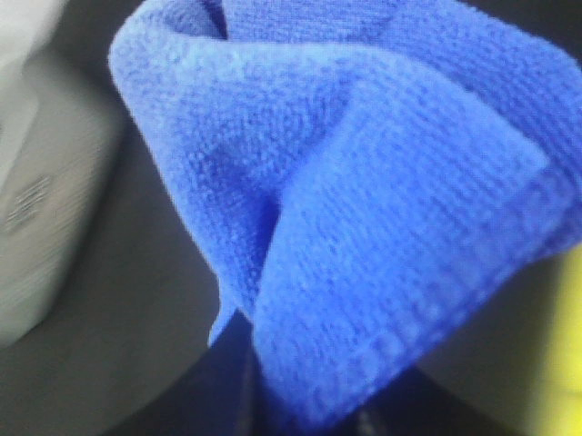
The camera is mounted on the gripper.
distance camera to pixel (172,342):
538mm
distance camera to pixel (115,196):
644mm
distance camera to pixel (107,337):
576mm
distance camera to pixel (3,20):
531mm
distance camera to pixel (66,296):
622mm
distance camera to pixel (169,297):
559mm
